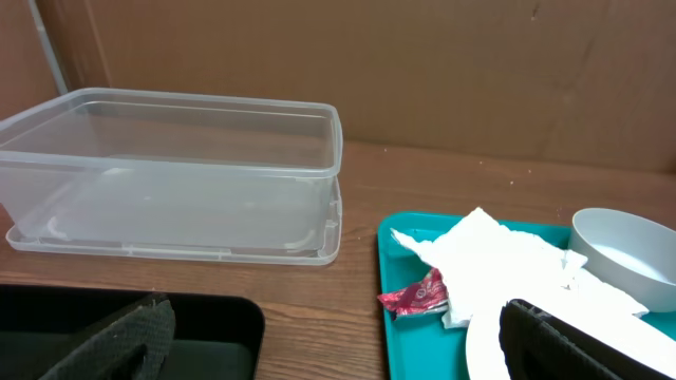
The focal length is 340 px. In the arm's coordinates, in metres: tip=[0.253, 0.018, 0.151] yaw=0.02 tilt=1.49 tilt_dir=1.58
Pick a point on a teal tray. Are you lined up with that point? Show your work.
Teal tray: at (426, 347)
Going straight down, the gripper lands: below the image
Error right in the image ≈ 0.085 m
Error up in the image ≈ 0.103 m
Image right, in the arm's axes = (cos(yaw), sin(yaw)) = (cos(0.02), sin(0.02)) = (1.000, 0.020)
Image up, in the arm's axes = (-sin(yaw), cos(yaw)) = (-0.020, 1.000)
Move = error right × image right + error up × image up = 0.085 × (1.000, 0.020) + 0.103 × (-0.020, 1.000) = (0.083, 0.105) m
New position = tip + move = (0.253, 0.018) + (0.083, 0.105) = (0.336, 0.123) m
Length of the move = √(0.083² + 0.105²) = 0.134 m
Lined up (within 0.02 m)? 0.134 ≥ 0.02, so no
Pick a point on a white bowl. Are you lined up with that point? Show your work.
White bowl: at (627, 244)
Going straight down, the gripper lands: below the image
Error right in the image ≈ 0.338 m
Error up in the image ≈ 0.231 m
Image right, in the arm's axes = (cos(yaw), sin(yaw)) = (cos(0.02), sin(0.02)) = (1.000, 0.020)
Image up, in the arm's axes = (-sin(yaw), cos(yaw)) = (-0.020, 1.000)
Move = error right × image right + error up × image up = 0.338 × (1.000, 0.020) + 0.231 × (-0.020, 1.000) = (0.333, 0.238) m
New position = tip + move = (0.253, 0.018) + (0.333, 0.238) = (0.586, 0.256) m
Length of the move = √(0.333² + 0.238²) = 0.409 m
Lined up (within 0.02 m)? 0.409 ≥ 0.02, so no
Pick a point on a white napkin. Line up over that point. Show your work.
White napkin: at (493, 262)
Going straight down, the gripper lands: below the image
Error right in the image ≈ 0.165 m
Error up in the image ≈ 0.187 m
Image right, in the arm's axes = (cos(yaw), sin(yaw)) = (cos(0.02), sin(0.02)) = (1.000, 0.020)
Image up, in the arm's axes = (-sin(yaw), cos(yaw)) = (-0.020, 1.000)
Move = error right × image right + error up × image up = 0.165 × (1.000, 0.020) + 0.187 × (-0.020, 1.000) = (0.161, 0.190) m
New position = tip + move = (0.253, 0.018) + (0.161, 0.190) = (0.414, 0.208) m
Length of the move = √(0.161² + 0.190²) = 0.249 m
Lined up before moving (within 0.02 m)? 0.249 ≥ 0.02, so no
